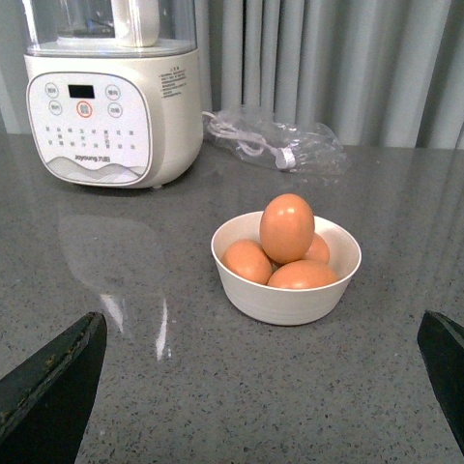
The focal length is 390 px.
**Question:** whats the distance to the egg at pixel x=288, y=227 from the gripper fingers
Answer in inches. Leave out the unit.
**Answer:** 7.6

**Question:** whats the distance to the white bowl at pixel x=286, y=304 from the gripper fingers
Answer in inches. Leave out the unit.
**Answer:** 7.0

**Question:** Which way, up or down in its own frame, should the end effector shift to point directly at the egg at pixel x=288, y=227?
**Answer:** down

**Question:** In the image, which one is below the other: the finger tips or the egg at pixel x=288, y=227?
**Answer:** the finger tips

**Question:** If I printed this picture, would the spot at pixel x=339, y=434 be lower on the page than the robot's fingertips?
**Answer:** yes

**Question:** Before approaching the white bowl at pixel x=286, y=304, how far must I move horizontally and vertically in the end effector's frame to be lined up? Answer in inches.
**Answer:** right 1.4 / down 4.3

